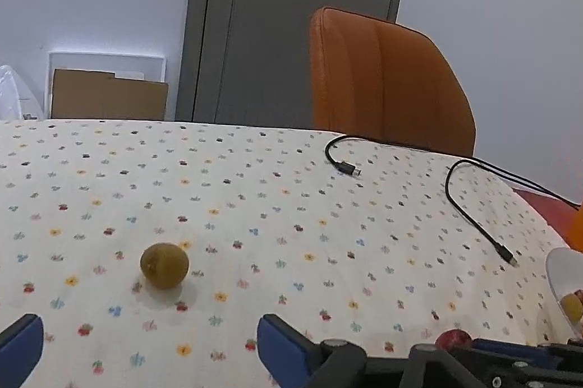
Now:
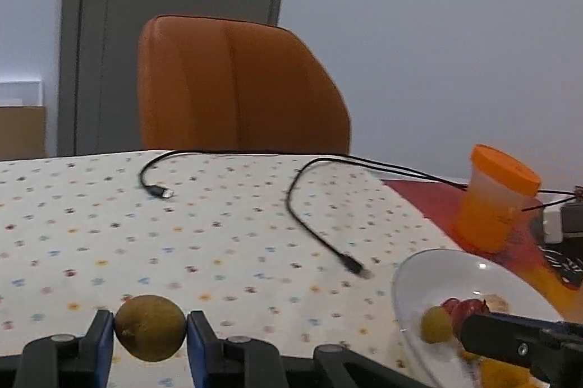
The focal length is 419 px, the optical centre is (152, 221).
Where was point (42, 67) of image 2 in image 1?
[166, 45]
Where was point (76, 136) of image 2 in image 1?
[193, 115]
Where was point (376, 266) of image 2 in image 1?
[519, 257]
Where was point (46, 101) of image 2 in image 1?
[168, 78]
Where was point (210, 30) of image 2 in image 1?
[364, 27]
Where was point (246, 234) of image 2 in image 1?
[423, 215]
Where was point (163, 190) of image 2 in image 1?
[352, 167]
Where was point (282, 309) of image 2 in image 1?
[463, 280]
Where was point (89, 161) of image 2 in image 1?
[276, 133]
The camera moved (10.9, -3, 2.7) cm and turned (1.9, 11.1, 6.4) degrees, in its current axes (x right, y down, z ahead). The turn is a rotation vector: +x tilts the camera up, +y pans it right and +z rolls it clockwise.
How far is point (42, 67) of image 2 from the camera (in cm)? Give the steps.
In image 1: (166, 45)
Lens distortion: too large to triangulate
Estimated depth ≈ 148.0 cm
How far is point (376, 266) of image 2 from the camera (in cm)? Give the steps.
In image 1: (519, 257)
Lens distortion: too large to triangulate
Estimated depth ≈ 33.2 cm
